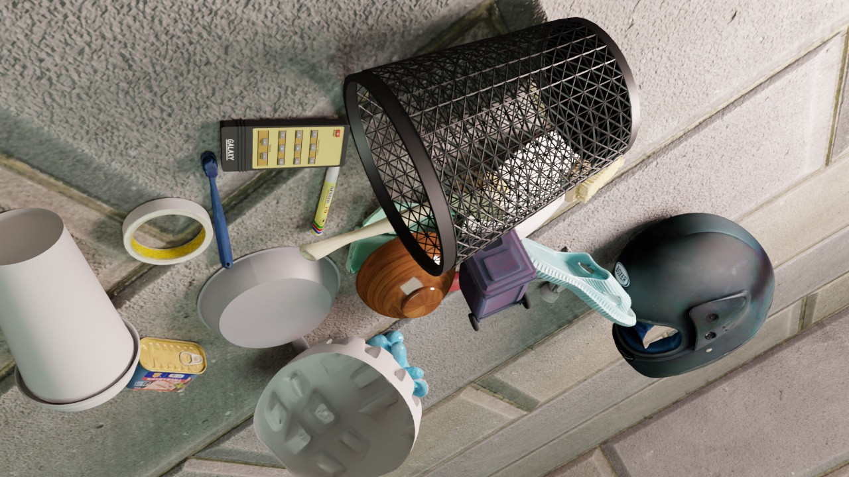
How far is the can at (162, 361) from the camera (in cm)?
85.7
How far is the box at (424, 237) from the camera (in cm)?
85.9
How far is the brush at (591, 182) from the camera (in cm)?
87.8
